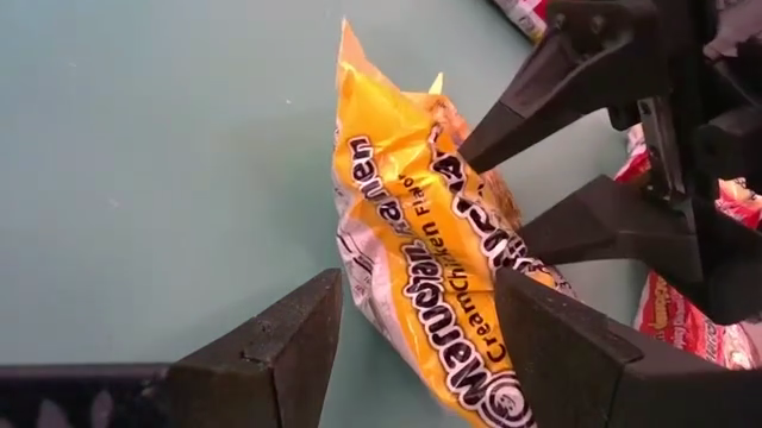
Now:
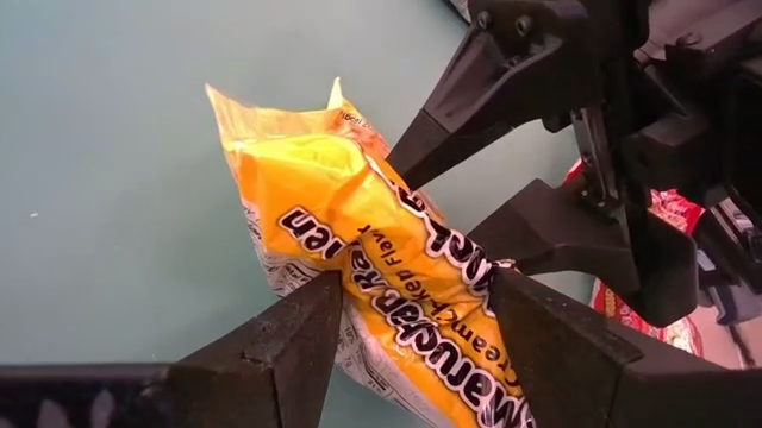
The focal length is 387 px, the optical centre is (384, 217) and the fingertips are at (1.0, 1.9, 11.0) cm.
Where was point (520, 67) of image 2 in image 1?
[591, 60]
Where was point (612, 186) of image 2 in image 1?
[679, 179]
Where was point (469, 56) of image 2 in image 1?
[545, 53]
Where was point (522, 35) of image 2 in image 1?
[595, 32]
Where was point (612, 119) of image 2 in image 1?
[680, 111]
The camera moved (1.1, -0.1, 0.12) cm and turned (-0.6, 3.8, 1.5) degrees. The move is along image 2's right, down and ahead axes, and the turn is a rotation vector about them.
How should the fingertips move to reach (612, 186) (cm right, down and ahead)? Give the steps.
Match in image 1: (679, 179)
Lens distortion: small
With the camera's turn undone = (679, 179) rotated by (0.6, -3.8, -1.5) degrees = (640, 170)
Shift in x = 640 − 612 = 28 px
Pixels from centre = 640 − 384 = 256 px
Depth = (focal length × move right − pixels from centre × move ahead) ÷ shift = (387 × 1.1 − 256 × 0.12) ÷ 28 = (425.7 − 30.72) ÷ 28 = 394.98 ÷ 28 = 14.1 cm
Right of the camera = (x − centre x) × depth ÷ focal length = (612 − 384) × 14.1 ÷ 387 = 8.3 cm
Down from the camera = (y − centre y) × depth ÷ focal length = (186 − 217) × 14.1 ÷ 387 = -1.1 cm
Offset = (right, down, depth) − fingertips = (8.3, -1.1, 14.1) − (1.0, 1.9, 11.0) = (7.3, -3.0, 3.1) cm
Is that point where the fingertips would close? no
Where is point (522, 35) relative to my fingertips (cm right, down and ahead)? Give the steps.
Match in image 1: (595, 32)
Lens distortion: small
With the camera's turn undone = (595, 32) rotated by (0.6, -3.8, -1.5) degrees = (559, 28)
Shift in x = 559 − 522 = 37 px
Pixels from centre = 559 − 384 = 175 px
Depth = (focal length × move right − pixels from centre × move ahead) ÷ shift = (387 × 1.1 − 175 × 0.12) ÷ 37 = (425.7 − 21) ÷ 37 = 404.7 ÷ 37 = 10.9 cm
Right of the camera = (x − centre x) × depth ÷ focal length = (522 − 384) × 10.9 ÷ 387 = 3.9 cm
Down from the camera = (y − centre y) × depth ÷ focal length = (35 − 217) × 10.9 ÷ 387 = -5.1 cm
Offset = (right, down, depth) − fingertips = (3.9, -5.1, 10.9) − (1.0, 1.9, 11.0) = (2.9, -7.0, -0.1) cm
Is that point where the fingertips would close? no
